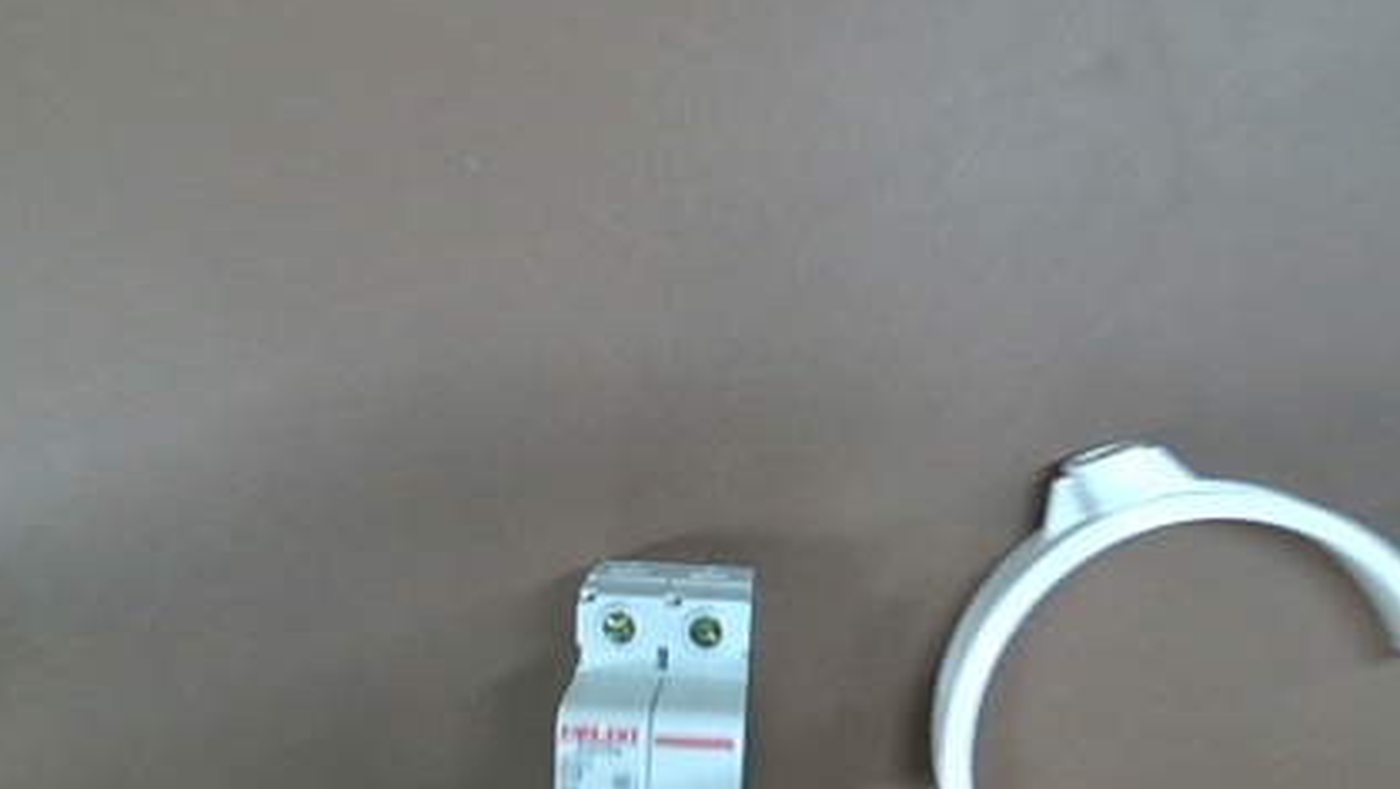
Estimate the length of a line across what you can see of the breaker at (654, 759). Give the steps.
Real size ≈ 3.7 cm
Endpoints: (554, 754), (745, 764)
Size in pixels = √((745 - 554)² + (764 - 754)²) = 191 px
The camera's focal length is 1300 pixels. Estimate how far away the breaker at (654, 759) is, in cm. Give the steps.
Distance from the camera = focal length × real size / size in pixels = 1300 × 3.7 / 191 = 25.2 cm
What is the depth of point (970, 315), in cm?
29.8
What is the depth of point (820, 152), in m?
0.294
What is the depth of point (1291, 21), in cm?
29.0
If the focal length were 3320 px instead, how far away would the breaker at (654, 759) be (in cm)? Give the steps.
Distance from the camera = focal length × real size / size in pixels = 3320 × 3.7 / 191 = 64.3 cm
